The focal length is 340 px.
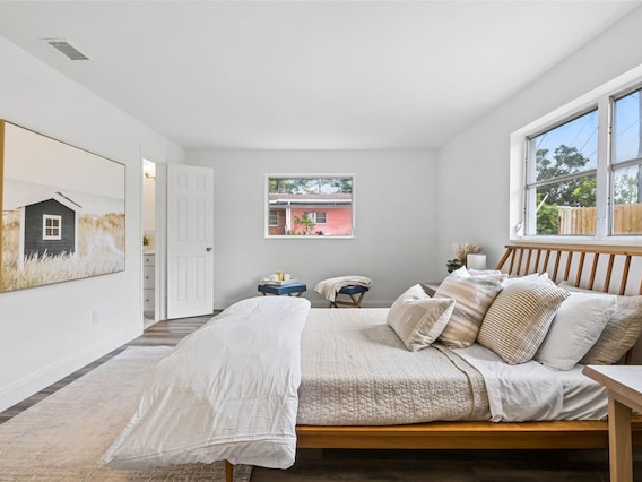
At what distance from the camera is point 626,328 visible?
174 cm

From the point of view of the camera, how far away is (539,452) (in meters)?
1.90

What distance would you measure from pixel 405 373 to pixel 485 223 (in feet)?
9.08

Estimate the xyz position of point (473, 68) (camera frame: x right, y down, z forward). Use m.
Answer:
(1.18, -1.34, 2.71)

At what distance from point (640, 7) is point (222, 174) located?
470 centimetres

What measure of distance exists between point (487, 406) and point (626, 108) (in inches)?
83.8

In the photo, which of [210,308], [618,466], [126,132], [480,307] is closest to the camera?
[618,466]

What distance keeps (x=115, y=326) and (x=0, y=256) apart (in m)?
1.53

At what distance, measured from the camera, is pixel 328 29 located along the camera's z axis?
7.22 ft

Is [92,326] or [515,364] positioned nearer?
[515,364]

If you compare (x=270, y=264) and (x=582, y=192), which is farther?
(x=270, y=264)

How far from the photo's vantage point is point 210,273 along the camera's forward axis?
4.95 meters

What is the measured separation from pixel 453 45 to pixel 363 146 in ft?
8.95

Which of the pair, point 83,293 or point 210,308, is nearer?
point 83,293

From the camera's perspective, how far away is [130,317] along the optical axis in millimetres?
3784

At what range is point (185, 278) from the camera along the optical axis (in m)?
4.72

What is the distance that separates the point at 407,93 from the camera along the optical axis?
10.5 ft

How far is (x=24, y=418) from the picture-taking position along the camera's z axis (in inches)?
84.0

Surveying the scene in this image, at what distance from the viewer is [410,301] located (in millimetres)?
2194

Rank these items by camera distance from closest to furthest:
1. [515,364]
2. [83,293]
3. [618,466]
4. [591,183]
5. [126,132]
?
[618,466] < [515,364] < [591,183] < [83,293] < [126,132]

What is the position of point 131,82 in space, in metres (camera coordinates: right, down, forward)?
(-1.63, -1.36, 2.91)

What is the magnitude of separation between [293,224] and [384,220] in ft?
4.71

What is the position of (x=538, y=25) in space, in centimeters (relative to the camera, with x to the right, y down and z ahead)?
(134, -133, 217)
